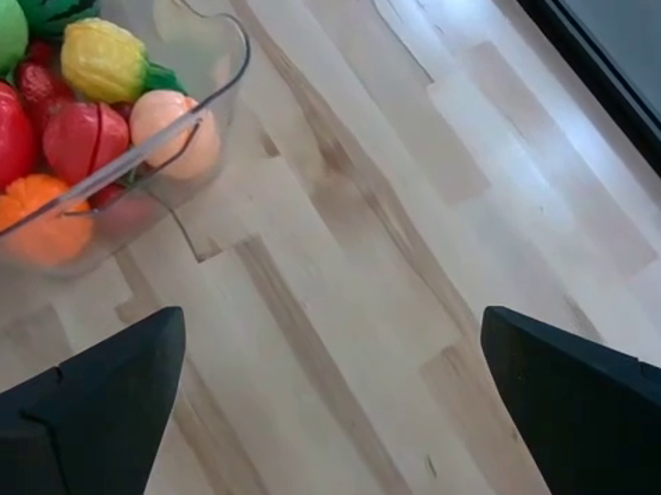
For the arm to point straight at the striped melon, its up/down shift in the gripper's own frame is 9 cm up.
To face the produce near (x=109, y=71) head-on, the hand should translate 12 cm to the left and 6 cm up.
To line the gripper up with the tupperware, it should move 9 cm to the left and 8 cm up.
